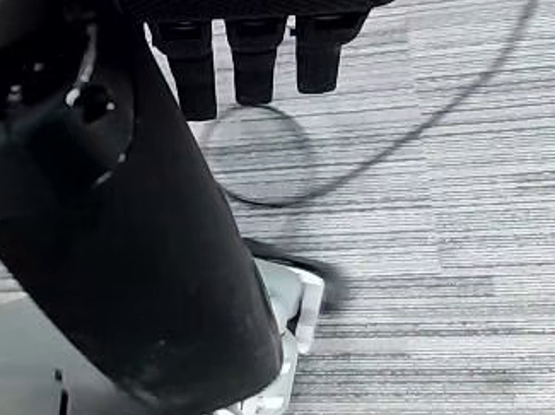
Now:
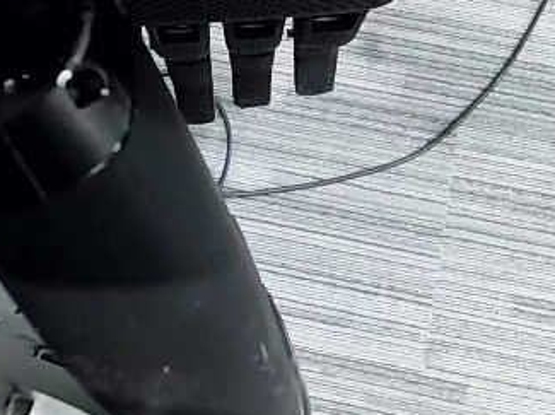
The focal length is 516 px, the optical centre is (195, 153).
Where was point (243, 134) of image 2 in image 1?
hidden
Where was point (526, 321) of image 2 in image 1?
[534, 197]
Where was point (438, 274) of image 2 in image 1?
[428, 174]
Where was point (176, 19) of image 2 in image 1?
on the gripper
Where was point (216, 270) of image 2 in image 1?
on the gripper
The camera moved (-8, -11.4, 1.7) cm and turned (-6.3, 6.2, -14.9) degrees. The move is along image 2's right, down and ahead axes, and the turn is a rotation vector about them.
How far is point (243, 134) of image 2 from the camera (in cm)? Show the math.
Same point in image 1: hidden, so can't triangulate
Estimated depth ≈ 58.4 cm
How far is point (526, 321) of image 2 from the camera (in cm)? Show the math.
Same point in image 1: (534, 197)
Lens distortion: small
Without the rotation = (534, 197) rotated by (6.3, -6.2, 14.9) degrees = (443, 213)
Parallax in y = 213 - 321 = -108 px
Pixels from centre = 213 - 153 = 60 px
Depth = (focal length · move down - pixels from centre · move ahead) / parallax = (516 · (-11.4) - 60 · 1.7) / (-108) = (-5882.4 - 102) / (-108) = -5984.4 / (-108) = 55.4 cm
